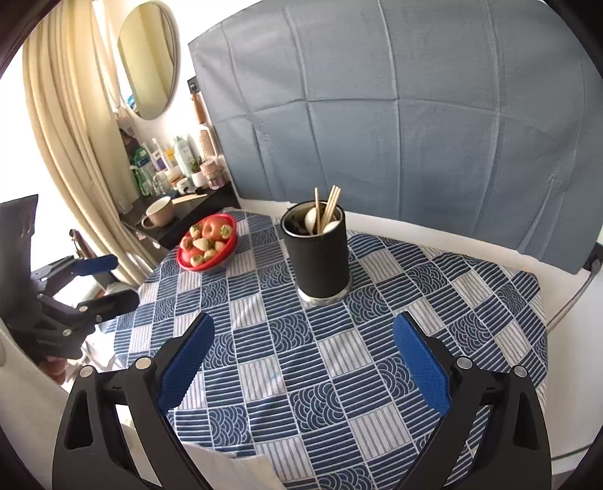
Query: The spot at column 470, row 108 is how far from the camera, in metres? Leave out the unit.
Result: 0.279
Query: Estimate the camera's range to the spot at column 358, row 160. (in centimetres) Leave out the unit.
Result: 49.6
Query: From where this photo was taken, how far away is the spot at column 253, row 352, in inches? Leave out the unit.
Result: 15.1
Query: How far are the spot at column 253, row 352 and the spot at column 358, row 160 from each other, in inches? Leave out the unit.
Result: 18.2
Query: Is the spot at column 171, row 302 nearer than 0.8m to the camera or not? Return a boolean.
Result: True
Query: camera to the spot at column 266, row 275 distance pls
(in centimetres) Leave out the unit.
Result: 51.9
